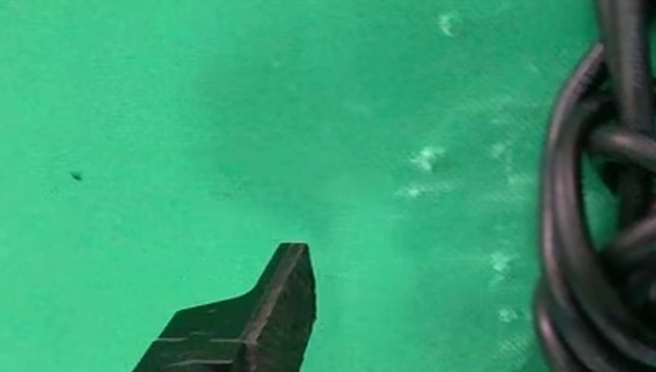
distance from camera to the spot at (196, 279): 19.8 cm.
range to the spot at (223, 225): 19.2 cm.
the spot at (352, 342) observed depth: 18.9 cm.
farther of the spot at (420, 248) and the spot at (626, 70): The spot at (420, 248).
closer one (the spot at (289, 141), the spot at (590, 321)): The spot at (590, 321).
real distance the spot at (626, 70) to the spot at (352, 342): 9.6 cm.
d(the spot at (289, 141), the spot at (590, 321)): 8.2 cm.
